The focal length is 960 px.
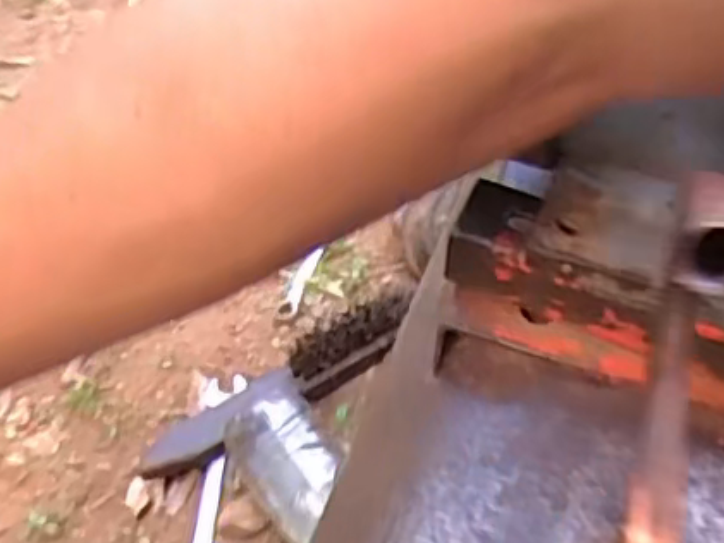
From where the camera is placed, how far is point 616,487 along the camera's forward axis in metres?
0.358

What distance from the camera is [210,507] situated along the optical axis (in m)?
0.662

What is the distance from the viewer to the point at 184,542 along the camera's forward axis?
0.650 meters

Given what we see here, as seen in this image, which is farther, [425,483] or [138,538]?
[138,538]

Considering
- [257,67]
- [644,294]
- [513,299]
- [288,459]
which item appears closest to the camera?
[257,67]

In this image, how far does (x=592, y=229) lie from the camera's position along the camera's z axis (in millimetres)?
357

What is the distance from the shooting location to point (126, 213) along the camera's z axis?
0.200 m

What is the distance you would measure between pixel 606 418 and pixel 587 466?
0.076 feet

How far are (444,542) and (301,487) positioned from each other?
0.281 meters

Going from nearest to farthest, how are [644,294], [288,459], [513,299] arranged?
[644,294], [513,299], [288,459]

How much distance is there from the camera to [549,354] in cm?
38.3

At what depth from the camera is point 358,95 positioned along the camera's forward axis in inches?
7.27

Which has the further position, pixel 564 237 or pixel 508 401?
pixel 508 401

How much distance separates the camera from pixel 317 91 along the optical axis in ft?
0.601

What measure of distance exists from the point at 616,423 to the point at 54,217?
247 millimetres

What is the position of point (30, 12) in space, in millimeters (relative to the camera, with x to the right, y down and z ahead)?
(-343, -267, 1006)

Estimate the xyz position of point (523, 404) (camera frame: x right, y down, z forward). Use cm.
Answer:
(6.6, 5.4, 39.1)

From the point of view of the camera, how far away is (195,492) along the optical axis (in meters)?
0.682

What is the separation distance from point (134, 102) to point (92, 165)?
1.6cm

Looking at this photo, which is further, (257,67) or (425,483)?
(425,483)

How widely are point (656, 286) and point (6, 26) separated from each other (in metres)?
0.836

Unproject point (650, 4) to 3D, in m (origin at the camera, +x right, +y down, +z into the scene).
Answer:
(0.052, -0.049, 0.173)
